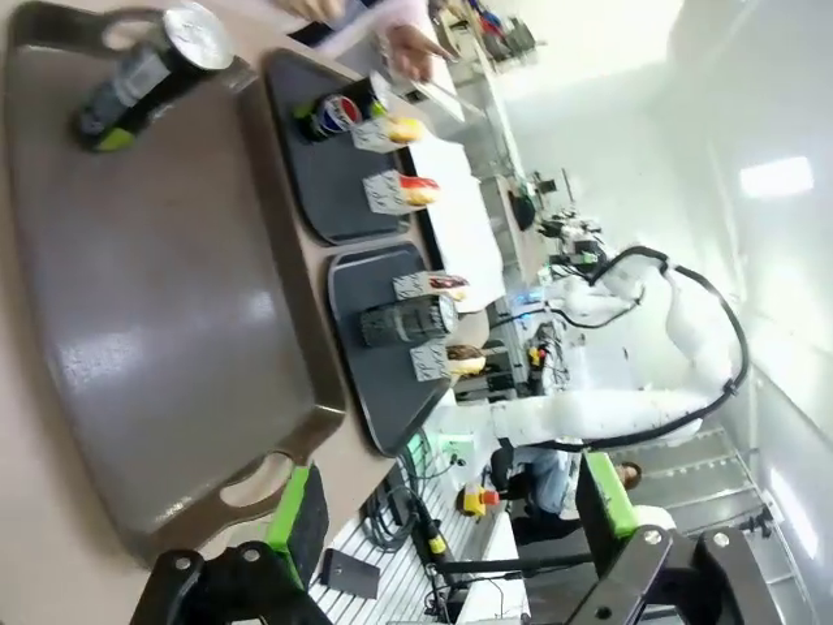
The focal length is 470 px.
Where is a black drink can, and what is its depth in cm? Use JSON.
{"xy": [357, 103], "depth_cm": 52.0}
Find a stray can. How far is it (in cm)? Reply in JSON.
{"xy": [186, 46], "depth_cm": 21.2}
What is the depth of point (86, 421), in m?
0.236
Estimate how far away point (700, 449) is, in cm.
422.0
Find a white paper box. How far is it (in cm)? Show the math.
Pixel: (430, 358)
Edge pixels: (413, 364), (447, 358)
Size in the image = sqrt((447 - 413)**2 + (364 - 358)**2) = 35 px
Real size ~ 5.3 cm
Distance from the camera = focal length * real size / size in the image = 470 * 5.3 / 35 = 71.2 cm
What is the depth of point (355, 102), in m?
0.520
